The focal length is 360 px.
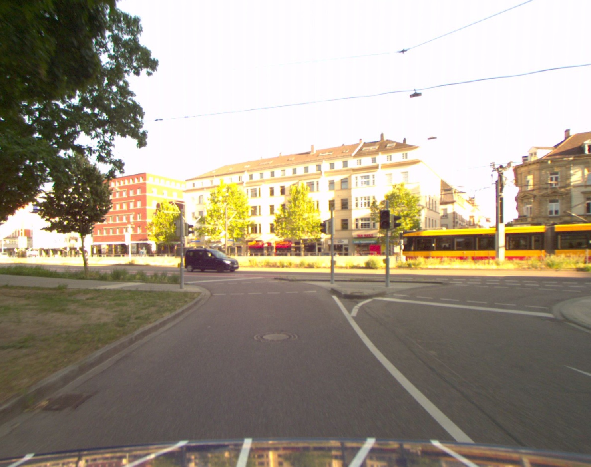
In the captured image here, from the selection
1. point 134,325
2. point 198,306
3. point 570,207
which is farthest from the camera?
point 570,207

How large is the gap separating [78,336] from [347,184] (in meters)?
65.4

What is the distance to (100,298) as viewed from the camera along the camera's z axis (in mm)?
11418

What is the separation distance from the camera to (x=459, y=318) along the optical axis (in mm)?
9264

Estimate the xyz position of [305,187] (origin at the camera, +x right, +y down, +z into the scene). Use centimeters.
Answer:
(110, -715, 5880)

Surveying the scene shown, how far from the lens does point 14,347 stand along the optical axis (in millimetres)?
5589

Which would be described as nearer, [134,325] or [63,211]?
[134,325]

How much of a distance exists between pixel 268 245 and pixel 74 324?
61098 millimetres

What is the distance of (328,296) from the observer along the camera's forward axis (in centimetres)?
1320

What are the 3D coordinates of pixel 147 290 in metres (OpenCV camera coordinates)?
(-6.42, 2.45, 14.87)

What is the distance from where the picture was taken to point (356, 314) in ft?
31.0

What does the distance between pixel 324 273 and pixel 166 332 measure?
17.9 metres

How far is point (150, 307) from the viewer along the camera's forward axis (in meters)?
9.82

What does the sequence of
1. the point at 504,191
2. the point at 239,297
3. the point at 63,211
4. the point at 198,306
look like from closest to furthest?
the point at 198,306, the point at 239,297, the point at 63,211, the point at 504,191

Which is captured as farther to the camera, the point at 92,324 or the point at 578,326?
the point at 578,326

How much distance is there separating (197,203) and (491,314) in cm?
7186

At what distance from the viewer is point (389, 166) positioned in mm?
59936

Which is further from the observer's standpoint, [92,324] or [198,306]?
[198,306]

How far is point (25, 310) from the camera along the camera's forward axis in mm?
8745

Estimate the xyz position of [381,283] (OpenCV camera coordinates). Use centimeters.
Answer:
(385, 236, 1748)

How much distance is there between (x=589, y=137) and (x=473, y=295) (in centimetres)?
5526

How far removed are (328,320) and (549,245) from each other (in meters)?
32.9

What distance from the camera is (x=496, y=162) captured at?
94.6 feet
